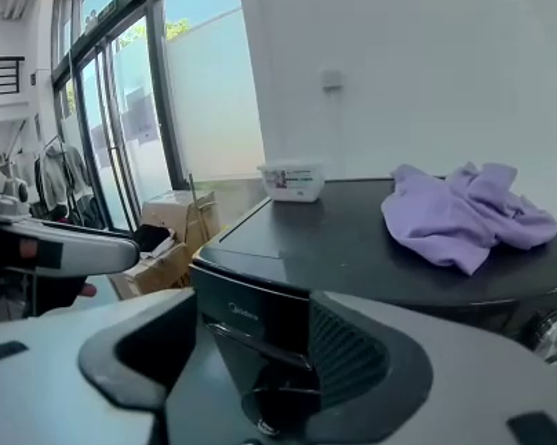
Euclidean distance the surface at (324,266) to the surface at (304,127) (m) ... 0.831
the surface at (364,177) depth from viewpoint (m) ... 0.929
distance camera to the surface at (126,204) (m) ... 2.018
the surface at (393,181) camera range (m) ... 0.541
